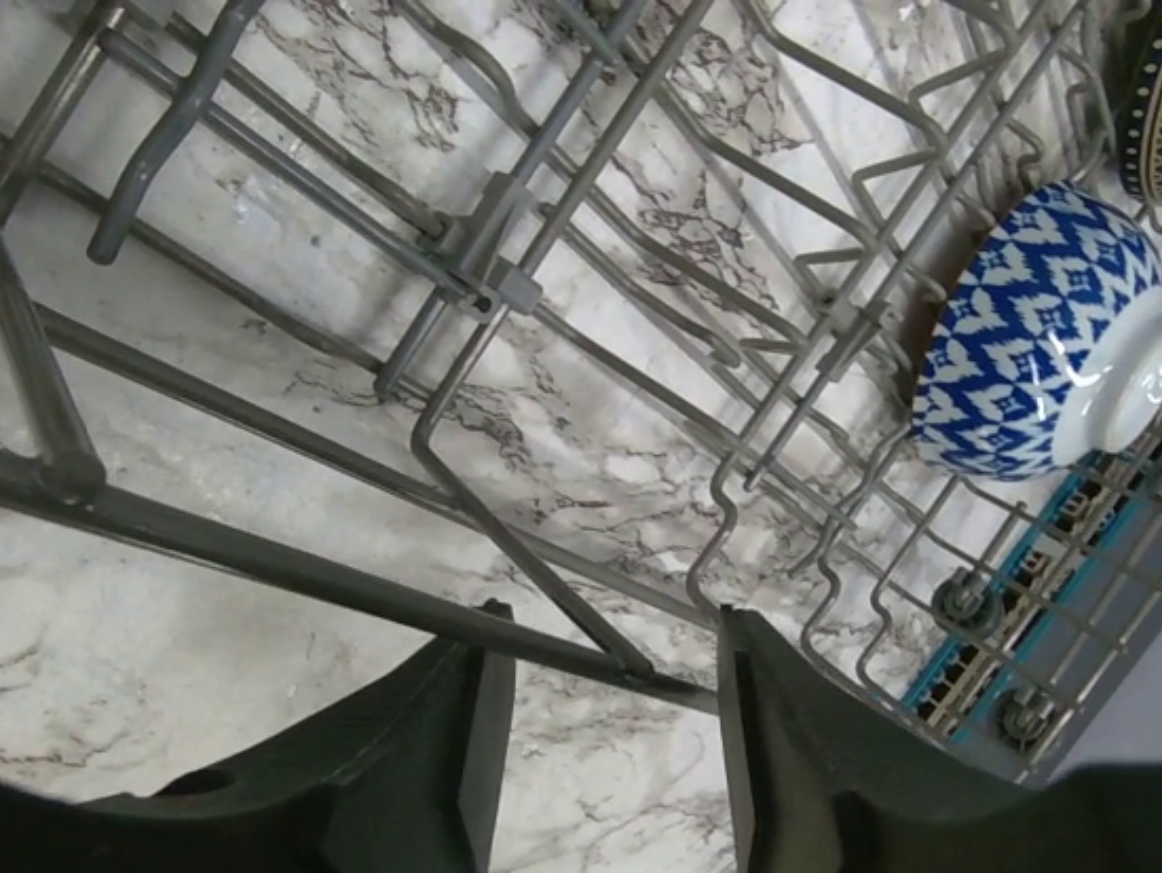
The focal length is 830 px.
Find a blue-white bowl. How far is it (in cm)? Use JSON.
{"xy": [1055, 358], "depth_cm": 27.2}
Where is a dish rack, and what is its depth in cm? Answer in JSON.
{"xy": [890, 216], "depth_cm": 26.3}
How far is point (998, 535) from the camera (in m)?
0.463
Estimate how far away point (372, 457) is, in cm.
19.5
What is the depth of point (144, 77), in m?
0.133
